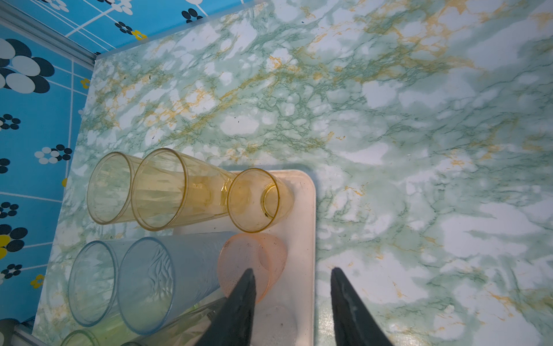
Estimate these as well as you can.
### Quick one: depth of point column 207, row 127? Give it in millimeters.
389

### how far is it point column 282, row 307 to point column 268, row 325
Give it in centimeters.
5.7

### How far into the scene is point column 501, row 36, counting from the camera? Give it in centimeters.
24.5

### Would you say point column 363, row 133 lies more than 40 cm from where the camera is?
Nope

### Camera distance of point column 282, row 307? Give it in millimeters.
276

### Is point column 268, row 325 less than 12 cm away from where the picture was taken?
Nope

